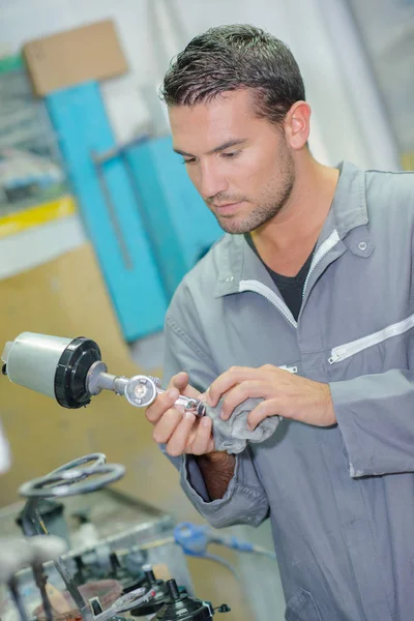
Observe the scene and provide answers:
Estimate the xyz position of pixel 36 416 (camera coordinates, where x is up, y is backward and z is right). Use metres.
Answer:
(-0.34, -2.40, -0.54)

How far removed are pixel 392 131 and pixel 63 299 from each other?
4.54 feet

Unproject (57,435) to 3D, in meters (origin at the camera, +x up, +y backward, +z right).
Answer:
(-0.39, -2.39, -0.47)

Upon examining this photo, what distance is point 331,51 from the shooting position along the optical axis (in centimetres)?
289

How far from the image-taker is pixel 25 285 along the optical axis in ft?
8.65

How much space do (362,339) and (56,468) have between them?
1.75 feet

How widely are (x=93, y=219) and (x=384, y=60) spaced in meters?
1.23

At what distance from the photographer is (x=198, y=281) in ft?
4.52

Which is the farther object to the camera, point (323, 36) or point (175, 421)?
point (323, 36)

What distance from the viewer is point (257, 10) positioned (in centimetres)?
289

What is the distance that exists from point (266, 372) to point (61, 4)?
7.69 ft

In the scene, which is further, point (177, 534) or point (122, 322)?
point (122, 322)

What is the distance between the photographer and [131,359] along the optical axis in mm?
2873

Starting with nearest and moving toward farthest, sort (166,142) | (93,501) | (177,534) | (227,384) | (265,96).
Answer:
(227,384) → (265,96) → (177,534) → (93,501) → (166,142)

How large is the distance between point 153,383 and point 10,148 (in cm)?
210

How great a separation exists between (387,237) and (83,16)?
2.16 metres

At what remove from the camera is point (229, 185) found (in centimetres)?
120

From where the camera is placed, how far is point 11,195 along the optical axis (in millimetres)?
2854

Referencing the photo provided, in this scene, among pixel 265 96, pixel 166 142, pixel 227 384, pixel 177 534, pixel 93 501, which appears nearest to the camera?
pixel 227 384

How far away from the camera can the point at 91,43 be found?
286 cm

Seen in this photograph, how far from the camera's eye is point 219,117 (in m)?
1.18

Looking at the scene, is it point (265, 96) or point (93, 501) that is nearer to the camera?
point (265, 96)

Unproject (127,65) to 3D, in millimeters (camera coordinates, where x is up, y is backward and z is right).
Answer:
(942, -2912, -305)
